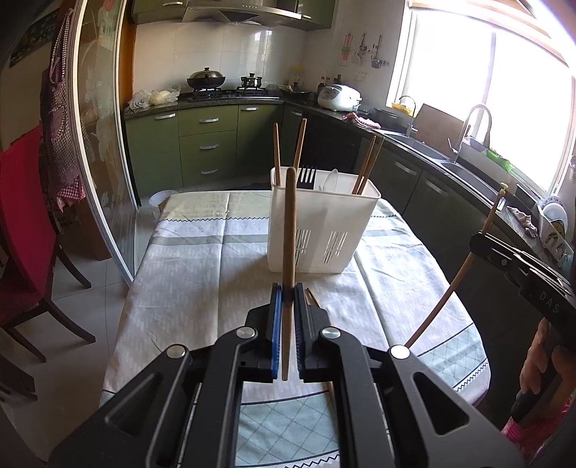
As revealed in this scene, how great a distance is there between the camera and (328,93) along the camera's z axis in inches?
54.49

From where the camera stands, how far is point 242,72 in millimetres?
1706

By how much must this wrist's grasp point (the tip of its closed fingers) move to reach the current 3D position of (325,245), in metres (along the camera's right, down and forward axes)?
(0.058, -0.021, 0.194)

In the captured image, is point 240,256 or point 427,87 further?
point 427,87

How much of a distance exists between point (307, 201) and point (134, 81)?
2138mm

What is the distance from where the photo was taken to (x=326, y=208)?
0.276 metres

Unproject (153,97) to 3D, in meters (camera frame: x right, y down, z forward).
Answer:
(-1.024, -1.073, 1.237)

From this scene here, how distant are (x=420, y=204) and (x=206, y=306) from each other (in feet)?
3.218

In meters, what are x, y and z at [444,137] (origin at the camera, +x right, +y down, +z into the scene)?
(0.999, -0.624, 1.034)

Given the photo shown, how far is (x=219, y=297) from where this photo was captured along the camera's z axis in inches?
12.22

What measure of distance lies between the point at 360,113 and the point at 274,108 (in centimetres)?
69.7

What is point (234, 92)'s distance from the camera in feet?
5.228

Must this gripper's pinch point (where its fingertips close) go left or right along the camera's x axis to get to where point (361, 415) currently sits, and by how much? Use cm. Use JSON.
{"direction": "right", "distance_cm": 1.9}

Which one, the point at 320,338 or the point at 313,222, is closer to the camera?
the point at 320,338

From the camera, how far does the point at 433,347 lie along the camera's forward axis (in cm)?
27.1

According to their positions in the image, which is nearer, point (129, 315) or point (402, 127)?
point (129, 315)

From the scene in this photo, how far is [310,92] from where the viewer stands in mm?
1708

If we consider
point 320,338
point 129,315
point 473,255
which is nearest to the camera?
point 320,338

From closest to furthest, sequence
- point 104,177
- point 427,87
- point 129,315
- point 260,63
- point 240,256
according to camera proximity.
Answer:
point 129,315
point 240,256
point 104,177
point 427,87
point 260,63

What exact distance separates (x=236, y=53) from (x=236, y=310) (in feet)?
7.424

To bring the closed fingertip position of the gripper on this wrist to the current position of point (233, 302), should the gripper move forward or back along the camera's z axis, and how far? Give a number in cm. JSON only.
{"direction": "forward", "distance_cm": 17.8}

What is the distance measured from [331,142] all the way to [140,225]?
1474 mm

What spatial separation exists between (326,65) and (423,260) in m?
2.108

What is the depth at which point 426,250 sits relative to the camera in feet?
1.473

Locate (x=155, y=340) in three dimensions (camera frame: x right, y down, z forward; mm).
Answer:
(-178, 142, 239)

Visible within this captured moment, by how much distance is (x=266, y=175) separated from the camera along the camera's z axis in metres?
2.053

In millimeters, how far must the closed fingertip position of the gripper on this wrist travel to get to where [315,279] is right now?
238
